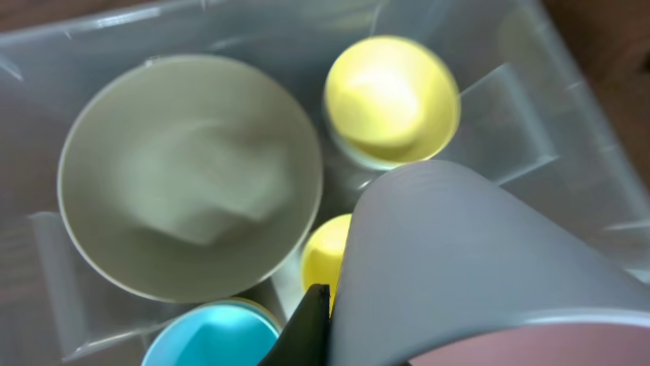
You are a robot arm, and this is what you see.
The spot at pixel (47, 133) and the spot at pixel (223, 337): which of them is farther from the lens?
(A) the spot at pixel (223, 337) (B) the spot at pixel (47, 133)
(B) the spot at pixel (47, 133)
Looking at this photo, what's the depth of the spot at pixel (597, 210)?
(A) 24.5 centimetres (B) 41.8 centimetres (C) 14.3 centimetres (D) 8.4 centimetres
(A) 24.5 centimetres
If I'm looking through this camera, how far away is the spot at pixel (300, 188)?
(A) 37.1 centimetres (B) 17.1 centimetres (C) 25.2 centimetres (D) 54.8 centimetres
(C) 25.2 centimetres
Please determine whether the spot at pixel (584, 36) is closer to the camera than the spot at pixel (524, 165).
(A) Yes (B) No
(B) No
In this image, is the spot at pixel (412, 94) over 40 centimetres away from the camera?
(A) Yes (B) No
(B) No
